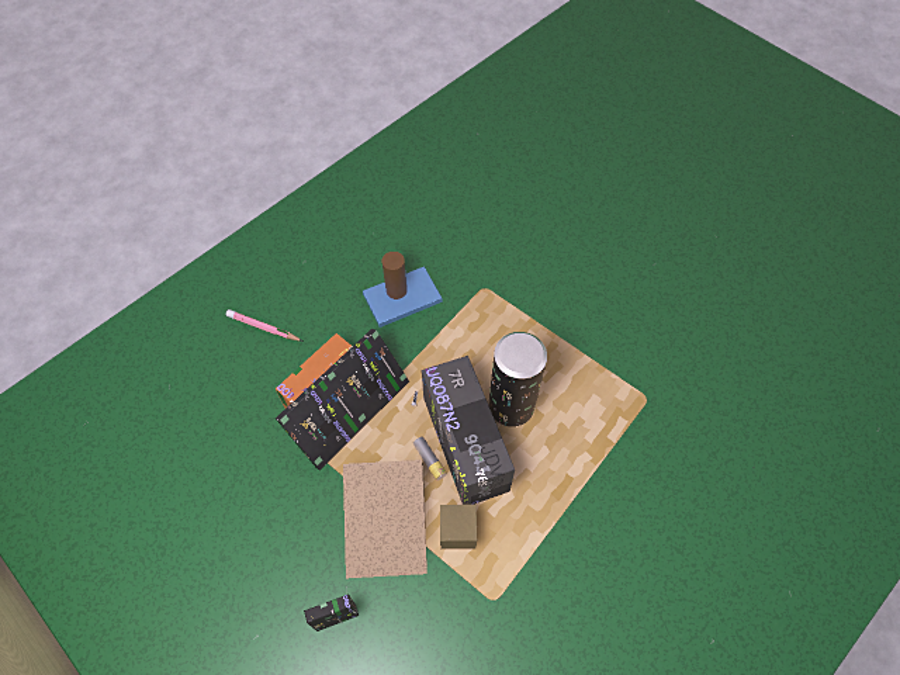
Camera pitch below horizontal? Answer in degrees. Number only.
61

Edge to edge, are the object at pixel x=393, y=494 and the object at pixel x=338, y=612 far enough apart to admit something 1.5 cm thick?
Yes.

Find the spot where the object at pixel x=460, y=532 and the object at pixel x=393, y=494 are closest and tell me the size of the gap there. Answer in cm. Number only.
1.5

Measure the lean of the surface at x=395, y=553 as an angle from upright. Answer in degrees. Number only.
71

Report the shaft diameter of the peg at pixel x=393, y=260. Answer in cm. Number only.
2.6

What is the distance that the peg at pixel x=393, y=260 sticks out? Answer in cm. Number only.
6.5

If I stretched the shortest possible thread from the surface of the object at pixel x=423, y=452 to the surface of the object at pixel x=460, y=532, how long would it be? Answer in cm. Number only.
3.6

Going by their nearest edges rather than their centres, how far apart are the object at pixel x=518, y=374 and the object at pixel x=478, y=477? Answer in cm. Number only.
1.2

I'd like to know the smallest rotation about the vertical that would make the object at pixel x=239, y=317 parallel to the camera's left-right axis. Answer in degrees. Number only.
22

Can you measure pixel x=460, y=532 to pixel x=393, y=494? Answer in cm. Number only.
8.3

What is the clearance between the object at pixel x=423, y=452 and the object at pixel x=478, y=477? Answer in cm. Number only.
0.5

